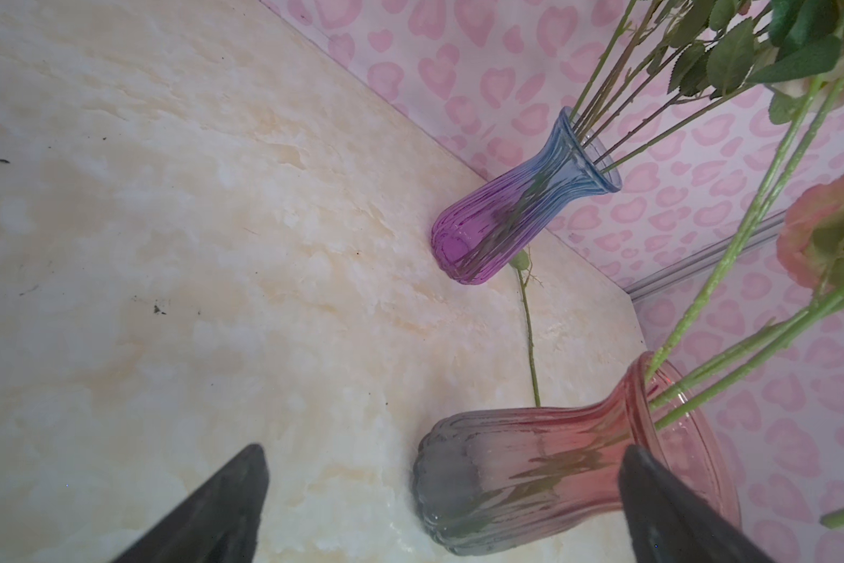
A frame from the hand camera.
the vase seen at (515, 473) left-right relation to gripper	Right.
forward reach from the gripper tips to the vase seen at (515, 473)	10.3cm.
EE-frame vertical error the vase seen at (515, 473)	Down by 15.3cm.
